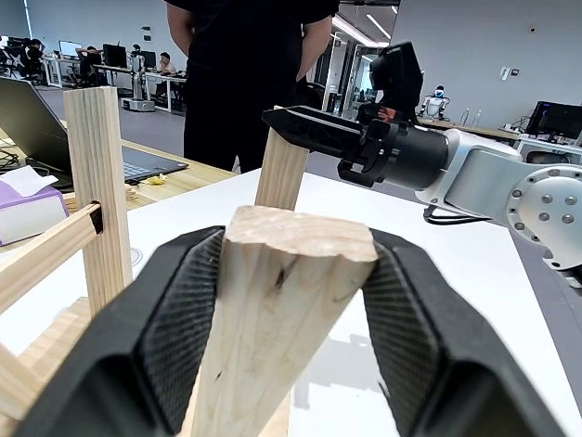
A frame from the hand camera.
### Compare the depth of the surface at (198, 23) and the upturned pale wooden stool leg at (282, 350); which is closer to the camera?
The upturned pale wooden stool leg at (282, 350)

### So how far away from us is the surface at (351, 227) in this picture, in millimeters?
Approx. 89 mm

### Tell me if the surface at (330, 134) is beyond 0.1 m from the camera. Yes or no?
Yes

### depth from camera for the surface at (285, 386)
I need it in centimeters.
Approx. 11.6 cm

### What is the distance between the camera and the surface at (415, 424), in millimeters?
Approx. 56 mm

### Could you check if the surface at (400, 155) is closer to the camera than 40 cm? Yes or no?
Yes

